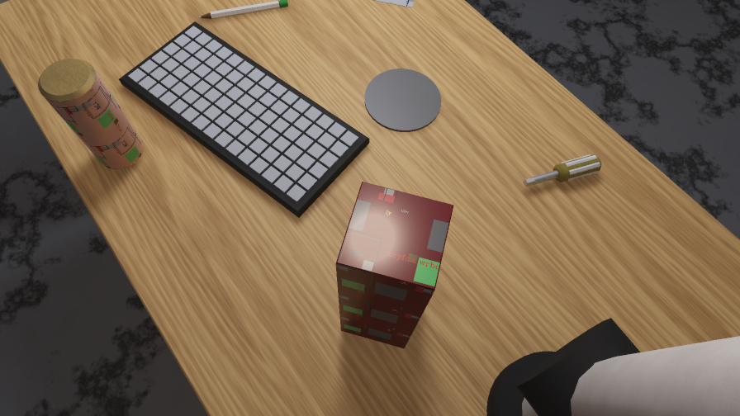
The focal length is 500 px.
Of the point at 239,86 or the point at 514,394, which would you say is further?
the point at 239,86

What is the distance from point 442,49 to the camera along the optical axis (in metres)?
0.69

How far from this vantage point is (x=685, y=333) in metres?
0.53

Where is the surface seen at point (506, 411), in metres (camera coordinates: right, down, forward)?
(0.124, 0.185, 0.453)

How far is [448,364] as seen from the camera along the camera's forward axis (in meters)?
0.50

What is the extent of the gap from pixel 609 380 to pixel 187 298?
408 millimetres

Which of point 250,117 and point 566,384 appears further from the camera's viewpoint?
point 250,117

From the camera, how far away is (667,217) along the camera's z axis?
58.5cm

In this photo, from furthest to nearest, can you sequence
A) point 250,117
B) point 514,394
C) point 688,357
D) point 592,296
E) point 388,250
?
point 250,117 > point 592,296 > point 514,394 > point 388,250 > point 688,357

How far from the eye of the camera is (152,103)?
615 millimetres

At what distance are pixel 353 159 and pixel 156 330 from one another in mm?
790

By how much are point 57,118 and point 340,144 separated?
35.3cm

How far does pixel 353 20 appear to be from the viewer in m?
0.70

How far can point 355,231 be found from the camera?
1.111ft

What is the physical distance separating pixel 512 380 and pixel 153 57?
0.57 metres

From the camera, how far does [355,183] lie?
590 millimetres

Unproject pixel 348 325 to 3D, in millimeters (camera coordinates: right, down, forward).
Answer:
(-21, 114, 483)

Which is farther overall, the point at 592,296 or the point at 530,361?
the point at 592,296

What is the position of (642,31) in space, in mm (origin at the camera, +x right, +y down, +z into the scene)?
(880, -568, 1608)

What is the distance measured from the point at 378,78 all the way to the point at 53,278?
38.93 inches

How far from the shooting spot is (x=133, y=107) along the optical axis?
0.63 m

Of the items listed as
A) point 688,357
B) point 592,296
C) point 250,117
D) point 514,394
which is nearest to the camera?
point 688,357

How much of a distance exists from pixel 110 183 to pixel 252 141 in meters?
0.17
